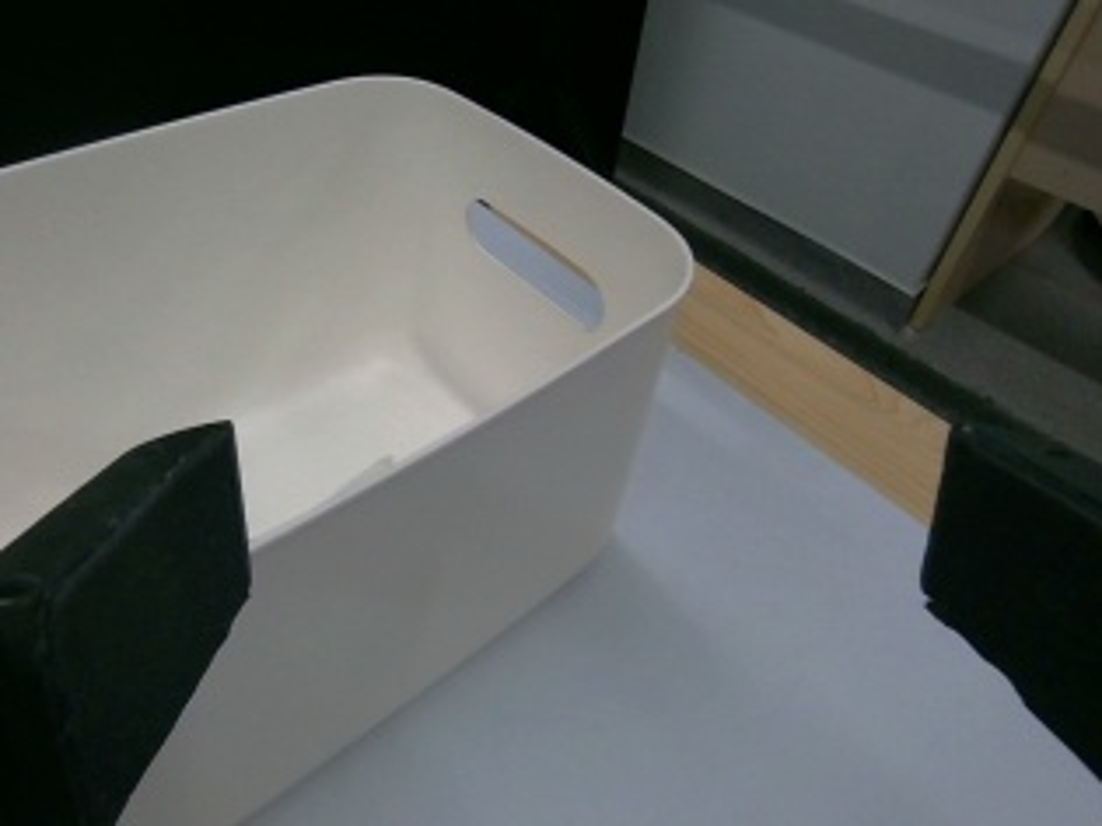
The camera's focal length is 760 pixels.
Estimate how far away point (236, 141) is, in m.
0.287
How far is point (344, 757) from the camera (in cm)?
26.6
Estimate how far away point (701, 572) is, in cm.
32.6
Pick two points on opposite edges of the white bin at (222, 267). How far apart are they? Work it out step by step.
Physical size: about 22.3 cm
Edge pixels: (160, 131), (325, 757)
Size in pixels = sqrt((325 - 160)^2 + (757 - 131)^2) = 647 px
